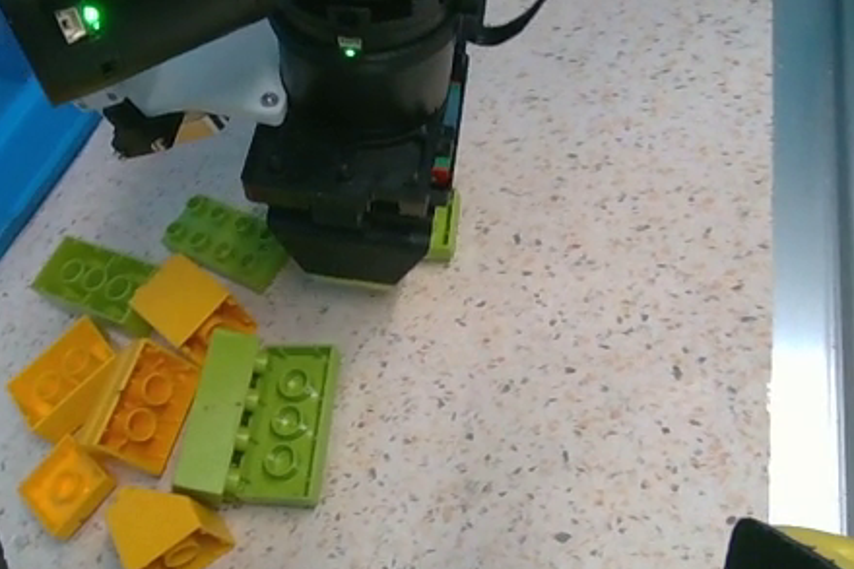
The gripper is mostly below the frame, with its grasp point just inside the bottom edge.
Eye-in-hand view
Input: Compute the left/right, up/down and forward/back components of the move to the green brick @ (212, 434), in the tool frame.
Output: 0.057 m left, then 0.105 m down, then 0.158 m forward
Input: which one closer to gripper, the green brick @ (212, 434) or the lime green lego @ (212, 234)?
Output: the green brick
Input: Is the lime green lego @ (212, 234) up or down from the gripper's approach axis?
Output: down
